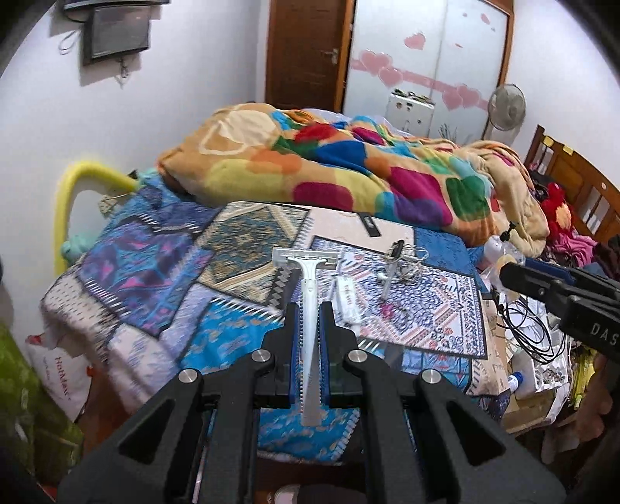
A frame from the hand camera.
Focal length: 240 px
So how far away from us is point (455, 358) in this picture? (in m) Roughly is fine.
0.27 m
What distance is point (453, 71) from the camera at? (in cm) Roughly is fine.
137 cm
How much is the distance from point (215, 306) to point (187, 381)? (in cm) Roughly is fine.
28 cm
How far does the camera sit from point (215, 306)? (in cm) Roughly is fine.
32 cm
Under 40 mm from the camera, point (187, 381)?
nope
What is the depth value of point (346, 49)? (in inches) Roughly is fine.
57 in
